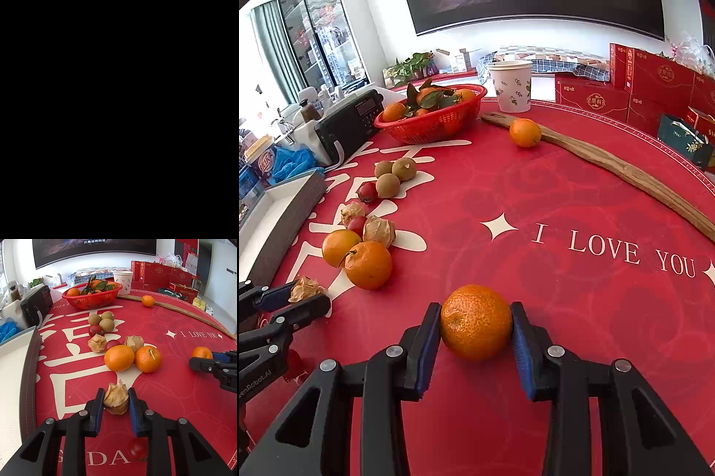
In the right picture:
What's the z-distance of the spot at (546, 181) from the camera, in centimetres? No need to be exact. approx. 20 cm
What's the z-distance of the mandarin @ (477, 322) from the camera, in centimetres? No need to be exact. approx. 9 cm
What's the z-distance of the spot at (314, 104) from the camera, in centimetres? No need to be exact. approx. 26 cm
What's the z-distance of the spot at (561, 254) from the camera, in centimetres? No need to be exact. approx. 15 cm
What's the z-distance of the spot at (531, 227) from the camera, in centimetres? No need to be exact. approx. 16 cm
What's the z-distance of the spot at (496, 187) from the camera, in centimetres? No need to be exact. approx. 20 cm
